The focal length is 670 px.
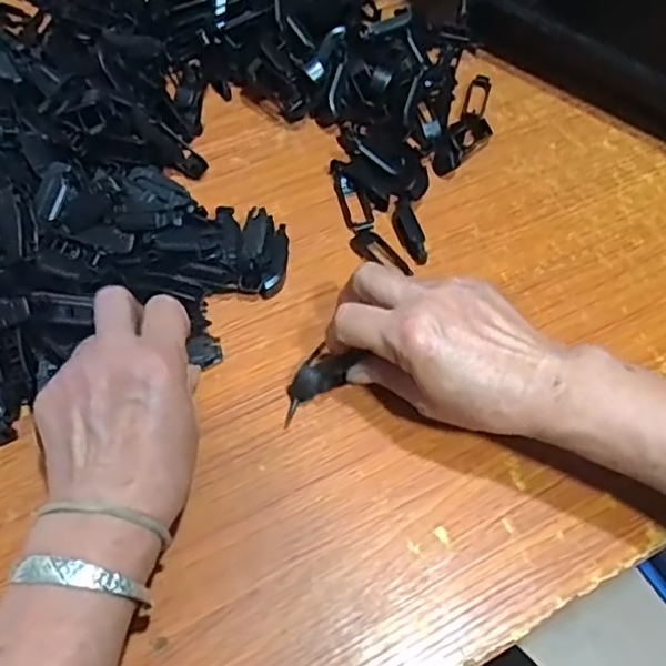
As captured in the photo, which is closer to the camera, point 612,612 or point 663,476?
point 663,476

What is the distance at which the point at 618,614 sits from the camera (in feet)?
2.926

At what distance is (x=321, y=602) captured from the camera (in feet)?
1.152

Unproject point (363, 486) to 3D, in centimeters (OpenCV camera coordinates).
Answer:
(1.7, 8.8, 38.6)

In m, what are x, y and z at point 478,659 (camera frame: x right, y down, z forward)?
(0.074, 0.166, 0.342)

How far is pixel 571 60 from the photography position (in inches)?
21.76

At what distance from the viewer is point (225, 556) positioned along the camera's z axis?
0.362 meters

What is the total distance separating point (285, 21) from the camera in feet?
1.783

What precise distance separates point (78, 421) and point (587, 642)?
2.650ft

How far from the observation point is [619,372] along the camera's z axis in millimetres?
335

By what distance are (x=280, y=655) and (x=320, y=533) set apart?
0.211 ft

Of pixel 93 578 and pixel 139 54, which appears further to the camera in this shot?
pixel 139 54

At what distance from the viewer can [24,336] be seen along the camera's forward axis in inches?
15.31

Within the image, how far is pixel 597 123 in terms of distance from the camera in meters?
0.555

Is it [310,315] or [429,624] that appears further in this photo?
[310,315]

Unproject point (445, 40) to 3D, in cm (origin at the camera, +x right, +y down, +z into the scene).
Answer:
(9.7, -25.2, 58.0)

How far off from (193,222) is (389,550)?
0.240 meters

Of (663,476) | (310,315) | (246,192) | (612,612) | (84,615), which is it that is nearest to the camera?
(84,615)

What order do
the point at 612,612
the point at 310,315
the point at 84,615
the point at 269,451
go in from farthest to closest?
the point at 612,612 → the point at 310,315 → the point at 269,451 → the point at 84,615

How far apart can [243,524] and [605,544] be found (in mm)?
201

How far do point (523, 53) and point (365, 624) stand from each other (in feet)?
1.554

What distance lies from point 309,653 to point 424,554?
0.079 m

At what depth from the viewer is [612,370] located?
33.7cm
